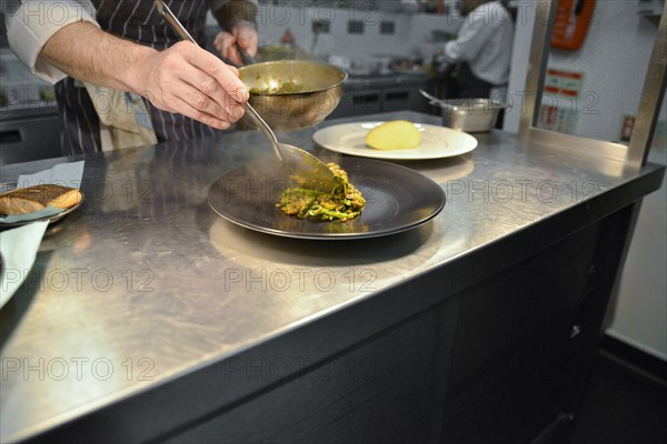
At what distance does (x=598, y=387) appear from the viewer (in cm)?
204

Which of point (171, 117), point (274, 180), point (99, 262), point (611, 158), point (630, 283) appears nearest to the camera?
point (99, 262)

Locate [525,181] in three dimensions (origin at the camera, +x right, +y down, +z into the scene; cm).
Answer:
(46, -10, 121)

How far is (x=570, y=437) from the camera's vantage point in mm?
1676

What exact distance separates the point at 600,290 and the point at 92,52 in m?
1.47

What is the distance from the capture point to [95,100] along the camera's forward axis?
1.49 m

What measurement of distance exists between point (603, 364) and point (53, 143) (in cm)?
296

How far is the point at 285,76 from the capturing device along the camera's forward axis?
4.19 ft

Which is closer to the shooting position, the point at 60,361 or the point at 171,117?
the point at 60,361

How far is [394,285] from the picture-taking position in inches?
28.7

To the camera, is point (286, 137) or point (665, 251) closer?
point (286, 137)

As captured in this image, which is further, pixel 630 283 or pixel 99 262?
pixel 630 283

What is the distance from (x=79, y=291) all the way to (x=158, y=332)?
16cm

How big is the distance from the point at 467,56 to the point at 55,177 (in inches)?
177

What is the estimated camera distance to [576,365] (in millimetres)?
1533

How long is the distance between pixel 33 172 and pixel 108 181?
19 centimetres

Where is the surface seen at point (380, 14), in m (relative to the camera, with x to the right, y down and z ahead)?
(0.50, -2.20, 5.30)

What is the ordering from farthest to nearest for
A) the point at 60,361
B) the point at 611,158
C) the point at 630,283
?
the point at 630,283, the point at 611,158, the point at 60,361

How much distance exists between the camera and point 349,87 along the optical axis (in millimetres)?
4211

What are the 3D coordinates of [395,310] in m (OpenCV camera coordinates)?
(0.09, 0.13, 0.75)

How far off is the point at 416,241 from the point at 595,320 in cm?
95

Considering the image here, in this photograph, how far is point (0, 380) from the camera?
0.52 m

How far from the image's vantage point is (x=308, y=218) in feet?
2.89
